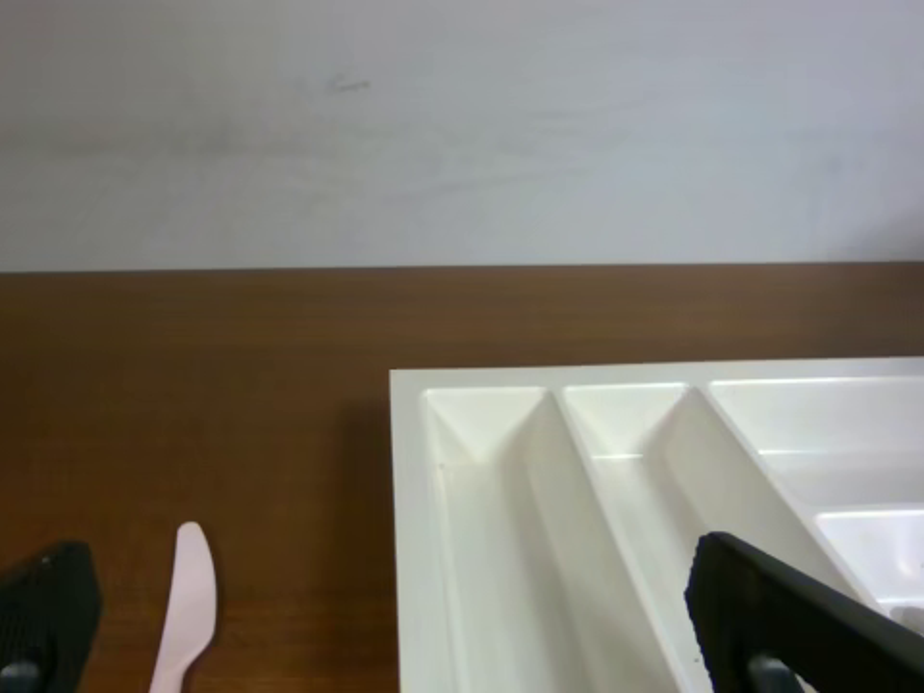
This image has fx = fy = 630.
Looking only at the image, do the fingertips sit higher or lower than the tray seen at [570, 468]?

lower

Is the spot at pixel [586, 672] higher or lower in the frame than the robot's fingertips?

lower

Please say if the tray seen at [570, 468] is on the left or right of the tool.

right

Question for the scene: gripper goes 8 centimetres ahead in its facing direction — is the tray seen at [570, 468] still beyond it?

yes

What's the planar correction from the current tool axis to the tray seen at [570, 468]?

right: 8.7 centimetres and down: 12.1 centimetres

